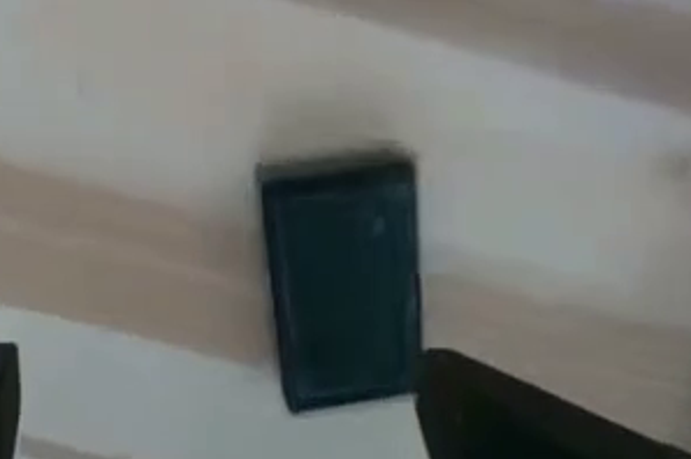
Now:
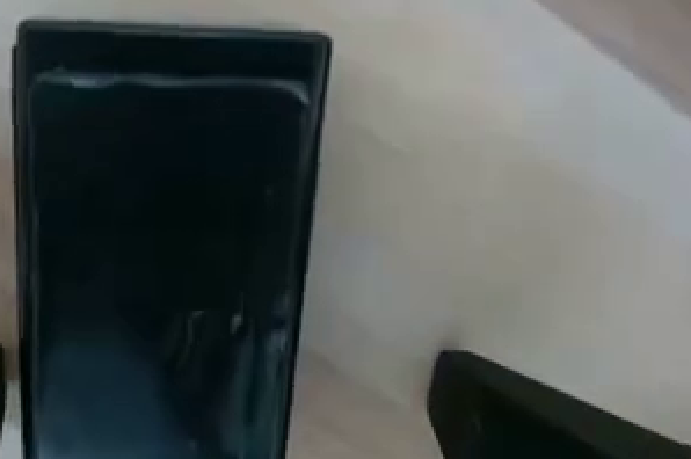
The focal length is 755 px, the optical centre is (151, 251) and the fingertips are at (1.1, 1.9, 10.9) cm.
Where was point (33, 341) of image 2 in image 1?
[289, 339]
